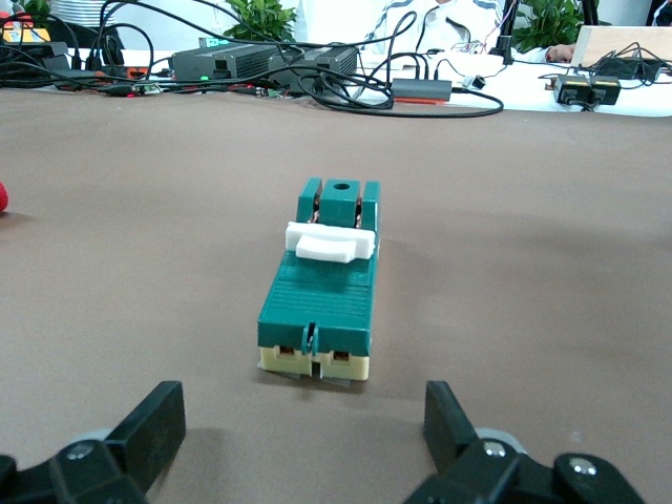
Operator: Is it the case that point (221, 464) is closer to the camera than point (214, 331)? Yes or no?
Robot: Yes.
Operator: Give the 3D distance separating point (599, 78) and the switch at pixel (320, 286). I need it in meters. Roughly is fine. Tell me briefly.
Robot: About 0.72 meters, straight-line.
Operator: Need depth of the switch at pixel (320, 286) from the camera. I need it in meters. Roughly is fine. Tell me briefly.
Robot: 0.17 meters from the camera.
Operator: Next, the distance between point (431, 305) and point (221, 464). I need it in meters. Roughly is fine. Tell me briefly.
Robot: My estimate is 0.12 meters.
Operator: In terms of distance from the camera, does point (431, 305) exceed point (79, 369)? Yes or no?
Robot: Yes.
